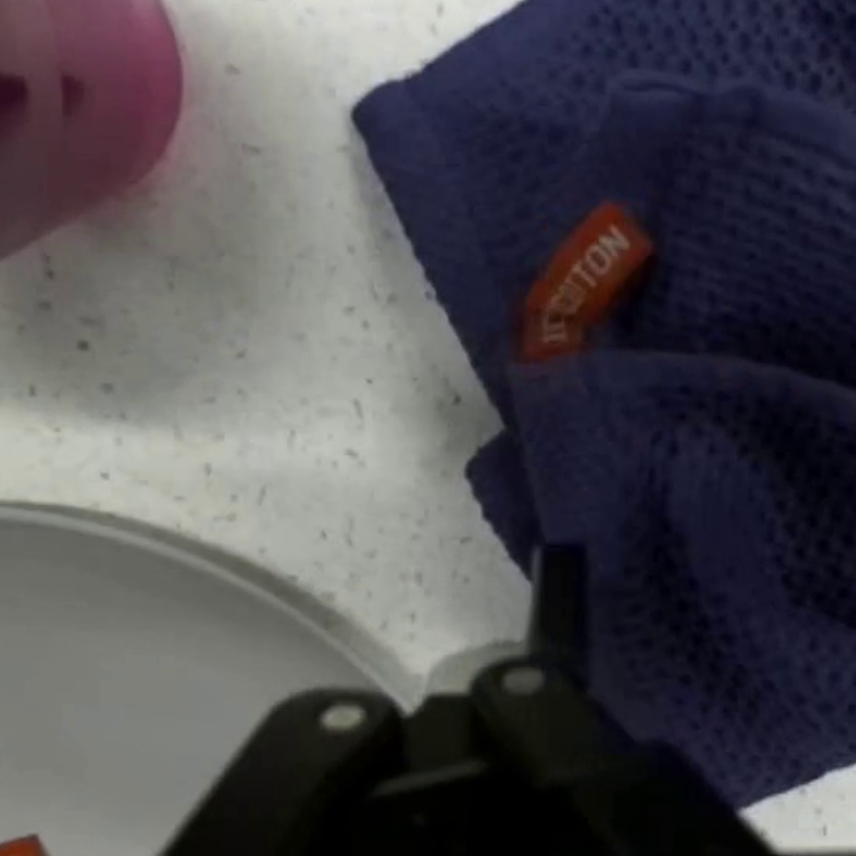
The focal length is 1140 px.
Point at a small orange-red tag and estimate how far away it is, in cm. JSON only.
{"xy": [582, 281], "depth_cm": 20.4}
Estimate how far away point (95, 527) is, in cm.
26.2
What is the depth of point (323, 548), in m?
0.279
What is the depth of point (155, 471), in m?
0.274
